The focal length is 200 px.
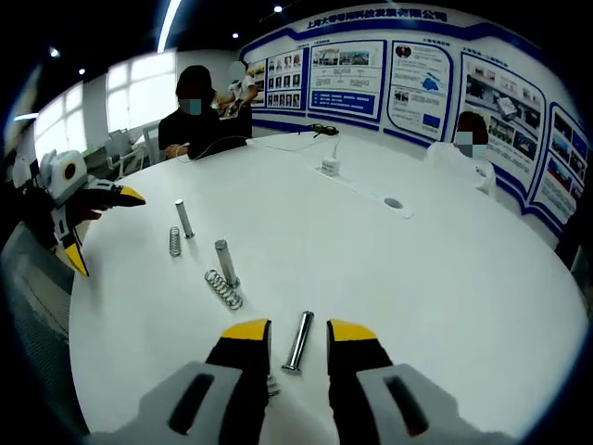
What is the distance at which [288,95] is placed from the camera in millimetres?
2638

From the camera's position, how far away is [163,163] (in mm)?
557

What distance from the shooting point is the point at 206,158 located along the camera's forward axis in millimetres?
566

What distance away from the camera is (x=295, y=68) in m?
2.263

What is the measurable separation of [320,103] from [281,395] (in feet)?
9.449

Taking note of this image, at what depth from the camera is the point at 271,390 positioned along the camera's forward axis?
0.353ft

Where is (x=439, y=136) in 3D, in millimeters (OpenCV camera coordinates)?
(1353, -891, 1371)

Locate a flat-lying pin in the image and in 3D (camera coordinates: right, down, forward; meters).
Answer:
[298, 346], at (-0.001, 0.095, 0.138)

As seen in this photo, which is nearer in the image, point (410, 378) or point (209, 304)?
point (410, 378)

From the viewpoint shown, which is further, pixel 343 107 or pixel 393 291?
pixel 343 107

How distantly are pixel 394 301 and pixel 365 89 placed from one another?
2359 millimetres

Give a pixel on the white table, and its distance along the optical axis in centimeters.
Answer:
[445, 279], 20.2 centimeters

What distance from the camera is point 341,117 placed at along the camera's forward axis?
2167 mm

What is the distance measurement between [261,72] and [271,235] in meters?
4.042

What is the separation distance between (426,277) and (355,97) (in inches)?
93.66

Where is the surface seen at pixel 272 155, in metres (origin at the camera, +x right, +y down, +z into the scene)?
(-0.083, -0.227, 0.569)

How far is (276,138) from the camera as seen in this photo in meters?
0.784

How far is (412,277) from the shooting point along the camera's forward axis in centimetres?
20.7
